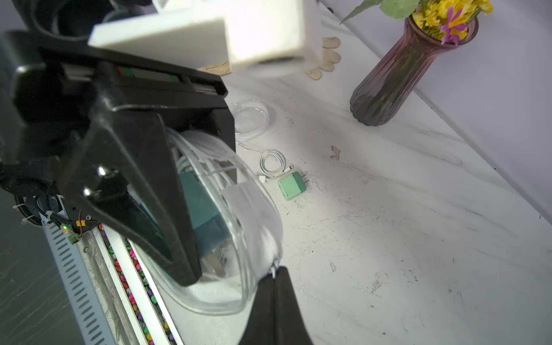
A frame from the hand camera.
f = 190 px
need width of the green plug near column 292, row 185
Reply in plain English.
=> I'd say 4.8 cm.
